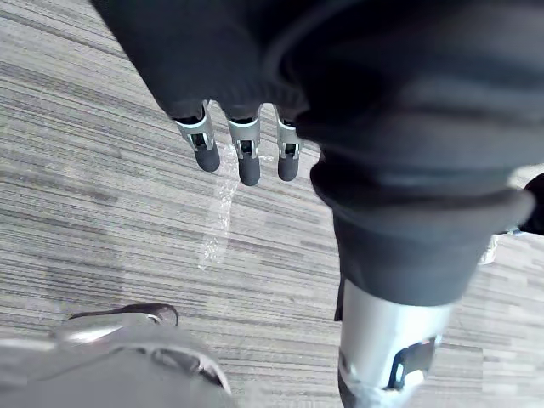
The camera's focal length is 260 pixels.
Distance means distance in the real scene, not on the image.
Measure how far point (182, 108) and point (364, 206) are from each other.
Around 0.080m
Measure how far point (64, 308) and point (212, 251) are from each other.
Around 0.279m
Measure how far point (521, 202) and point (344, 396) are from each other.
Around 0.097m
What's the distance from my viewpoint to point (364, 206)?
Around 0.065m
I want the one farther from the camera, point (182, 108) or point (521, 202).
Point (182, 108)
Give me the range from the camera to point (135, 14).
Around 0.063m
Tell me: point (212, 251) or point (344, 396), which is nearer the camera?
Point (344, 396)
